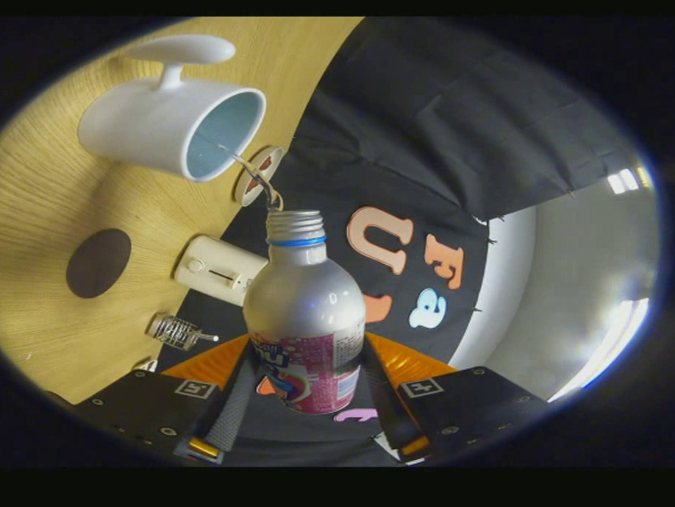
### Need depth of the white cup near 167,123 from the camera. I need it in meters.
0.084 m

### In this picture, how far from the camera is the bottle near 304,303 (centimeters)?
10.0 cm

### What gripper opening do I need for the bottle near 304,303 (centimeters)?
5.9 cm

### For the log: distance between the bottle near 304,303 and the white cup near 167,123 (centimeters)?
11.5 cm

